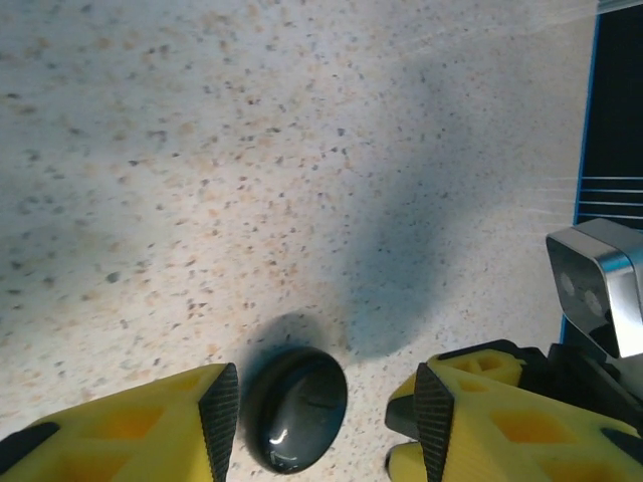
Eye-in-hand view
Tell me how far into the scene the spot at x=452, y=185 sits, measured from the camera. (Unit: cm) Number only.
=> 26.1
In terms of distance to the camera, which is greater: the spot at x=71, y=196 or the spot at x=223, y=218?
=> spot at x=223, y=218
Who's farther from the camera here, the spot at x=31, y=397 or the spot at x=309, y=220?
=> spot at x=309, y=220
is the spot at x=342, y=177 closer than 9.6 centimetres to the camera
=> No
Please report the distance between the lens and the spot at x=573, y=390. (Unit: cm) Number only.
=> 16.7
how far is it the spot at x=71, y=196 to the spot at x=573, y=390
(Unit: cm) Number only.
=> 20.1
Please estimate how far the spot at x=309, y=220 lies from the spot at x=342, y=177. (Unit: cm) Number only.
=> 2.7
